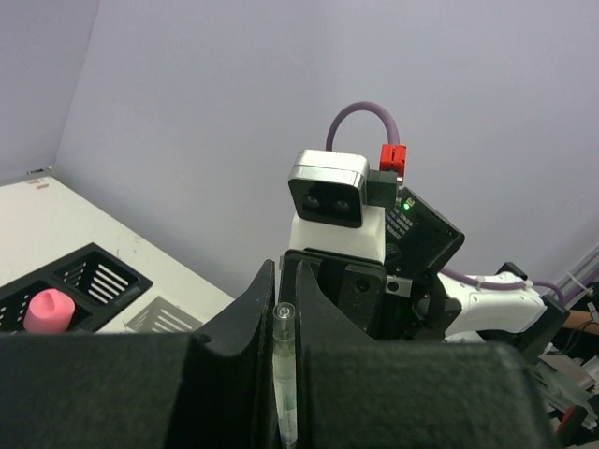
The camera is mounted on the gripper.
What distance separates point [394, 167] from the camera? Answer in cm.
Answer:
about 20.6 centimetres
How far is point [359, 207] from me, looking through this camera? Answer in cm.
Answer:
about 19.6 centimetres
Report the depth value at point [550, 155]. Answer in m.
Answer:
about 0.600 metres
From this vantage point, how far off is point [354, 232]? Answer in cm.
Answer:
about 21.4 centimetres
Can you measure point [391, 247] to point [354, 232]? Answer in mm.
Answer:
about 68 millimetres
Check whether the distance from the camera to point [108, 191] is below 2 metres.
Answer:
yes
